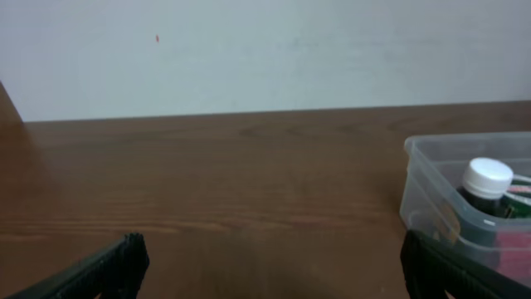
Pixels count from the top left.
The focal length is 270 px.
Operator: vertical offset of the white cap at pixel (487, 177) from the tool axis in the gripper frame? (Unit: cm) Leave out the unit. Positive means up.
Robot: -3.9
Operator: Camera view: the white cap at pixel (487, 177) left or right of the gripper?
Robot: right
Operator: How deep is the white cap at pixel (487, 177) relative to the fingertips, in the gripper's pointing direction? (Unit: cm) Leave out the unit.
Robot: 10.7
